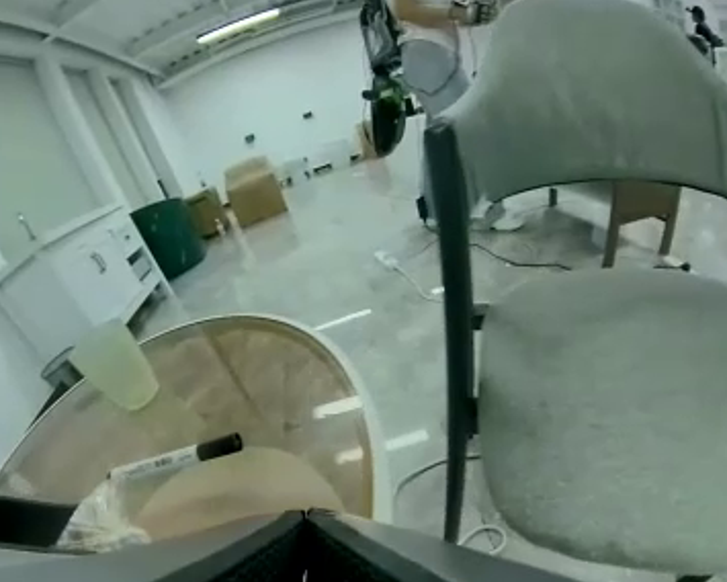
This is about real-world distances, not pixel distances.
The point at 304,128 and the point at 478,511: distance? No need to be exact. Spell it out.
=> Five thousand eight hundred thirty-two millimetres.
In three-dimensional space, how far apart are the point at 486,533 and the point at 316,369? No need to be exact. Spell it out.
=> Four hundred ninety millimetres.
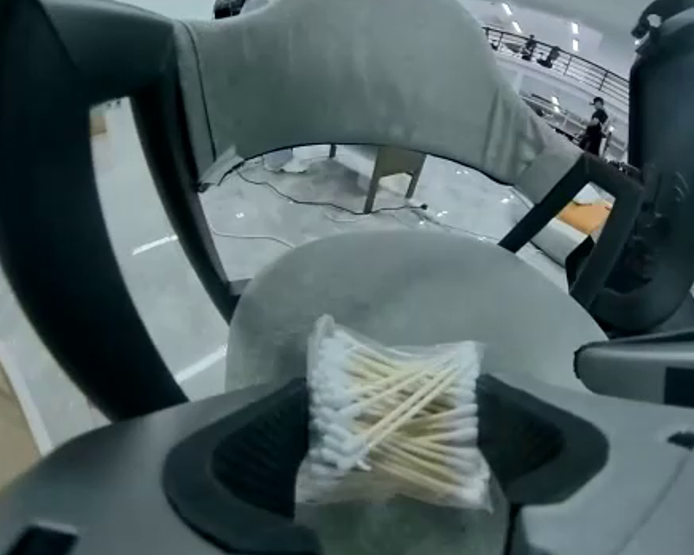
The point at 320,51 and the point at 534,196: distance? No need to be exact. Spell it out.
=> Three hundred seventy-two millimetres.
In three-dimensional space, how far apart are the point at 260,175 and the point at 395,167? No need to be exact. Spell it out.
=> Seven hundred ninety-one millimetres.
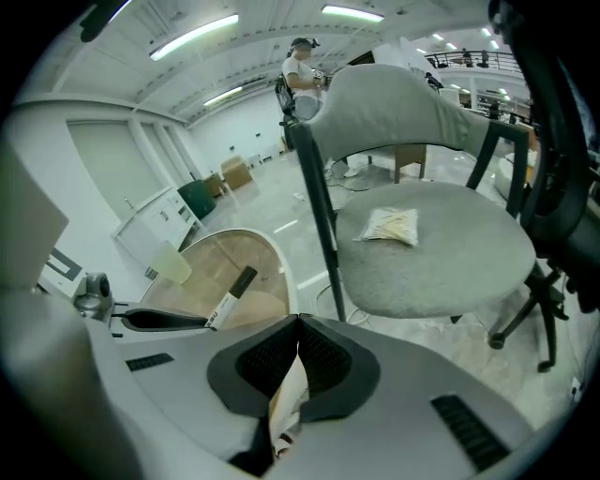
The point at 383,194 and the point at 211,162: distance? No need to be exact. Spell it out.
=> Five thousand eight hundred twenty-five millimetres.
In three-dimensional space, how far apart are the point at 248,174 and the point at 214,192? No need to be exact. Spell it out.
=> Nine hundred twenty-six millimetres.
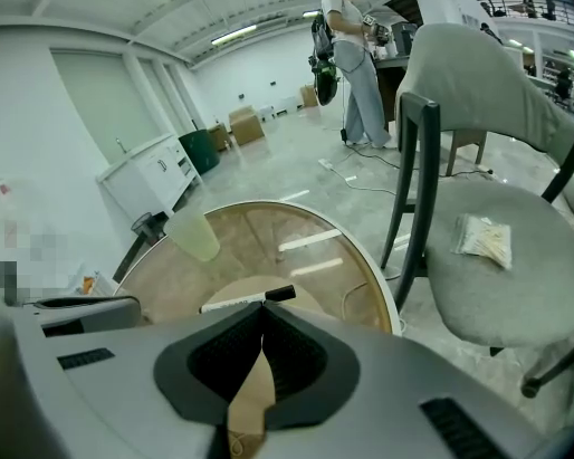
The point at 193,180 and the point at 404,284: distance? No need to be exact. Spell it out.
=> Two thousand four hundred thirty-five millimetres.
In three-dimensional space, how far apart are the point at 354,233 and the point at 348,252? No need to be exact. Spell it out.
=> Six hundred twenty-six millimetres.
